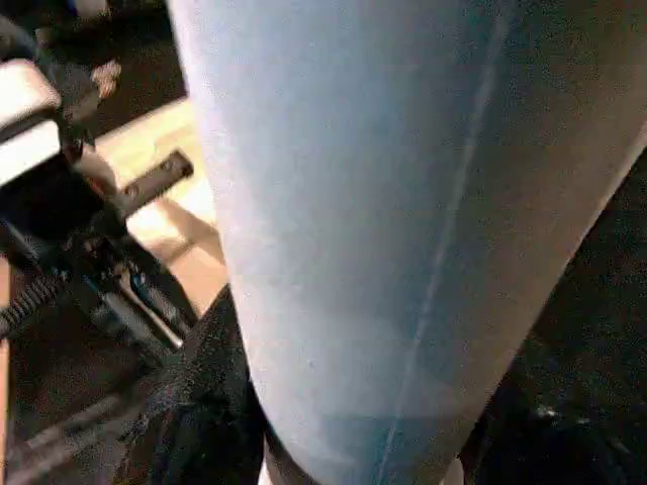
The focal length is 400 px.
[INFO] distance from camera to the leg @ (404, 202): 0.043 m
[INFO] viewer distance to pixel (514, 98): 0.036 m
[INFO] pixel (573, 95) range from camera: 0.036 m
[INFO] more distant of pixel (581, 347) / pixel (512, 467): pixel (581, 347)
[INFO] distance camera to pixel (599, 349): 0.181 m
